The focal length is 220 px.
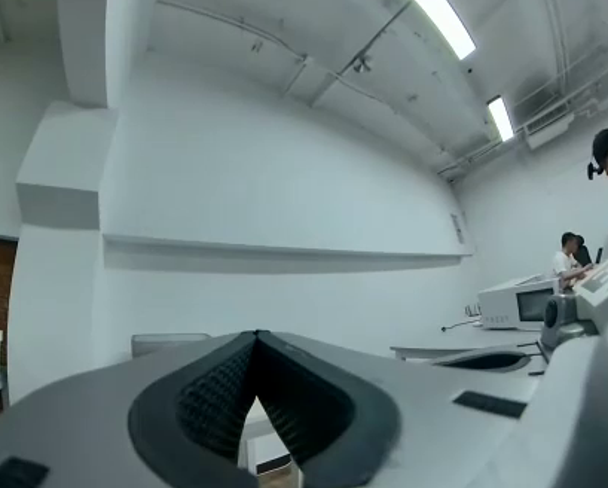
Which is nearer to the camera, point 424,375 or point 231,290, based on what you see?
point 424,375

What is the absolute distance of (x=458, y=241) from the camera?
382.1 centimetres

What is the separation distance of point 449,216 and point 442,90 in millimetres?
2207

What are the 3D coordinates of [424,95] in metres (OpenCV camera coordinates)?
(1.625, -1.814, 2.474)

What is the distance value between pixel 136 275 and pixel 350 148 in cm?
229.0

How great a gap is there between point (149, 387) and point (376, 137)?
3390 millimetres

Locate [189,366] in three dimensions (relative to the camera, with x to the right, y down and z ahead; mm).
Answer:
(-38, 44, 67)

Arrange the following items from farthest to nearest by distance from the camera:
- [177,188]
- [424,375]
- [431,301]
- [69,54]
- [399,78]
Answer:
[431,301]
[399,78]
[177,188]
[69,54]
[424,375]

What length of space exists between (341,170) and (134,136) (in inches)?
67.56

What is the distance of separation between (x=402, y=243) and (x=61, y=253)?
2693 millimetres

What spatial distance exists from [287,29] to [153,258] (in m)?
2.068

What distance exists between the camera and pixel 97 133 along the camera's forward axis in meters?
0.685

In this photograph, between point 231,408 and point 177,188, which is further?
point 177,188

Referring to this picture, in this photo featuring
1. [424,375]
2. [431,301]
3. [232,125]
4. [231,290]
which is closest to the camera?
[424,375]

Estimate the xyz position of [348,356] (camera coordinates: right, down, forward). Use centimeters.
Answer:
(1.9, 4.4, 8.6)

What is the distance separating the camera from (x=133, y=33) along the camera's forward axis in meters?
0.714

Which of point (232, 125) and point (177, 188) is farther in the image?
point (232, 125)

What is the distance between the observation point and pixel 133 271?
0.939 metres

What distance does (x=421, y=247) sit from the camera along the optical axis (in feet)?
8.726

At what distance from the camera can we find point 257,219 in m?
1.336

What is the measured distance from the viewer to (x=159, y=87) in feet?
3.704

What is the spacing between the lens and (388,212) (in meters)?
2.391

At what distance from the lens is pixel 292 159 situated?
169.4 cm
